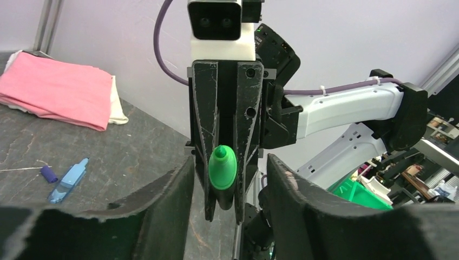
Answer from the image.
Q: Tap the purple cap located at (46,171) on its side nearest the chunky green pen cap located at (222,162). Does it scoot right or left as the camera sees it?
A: left
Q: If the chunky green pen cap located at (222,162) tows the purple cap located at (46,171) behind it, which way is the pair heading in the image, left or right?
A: right
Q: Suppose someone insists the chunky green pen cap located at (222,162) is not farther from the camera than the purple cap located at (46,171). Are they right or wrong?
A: right
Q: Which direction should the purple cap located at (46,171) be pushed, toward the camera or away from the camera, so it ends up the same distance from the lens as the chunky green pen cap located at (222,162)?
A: toward the camera
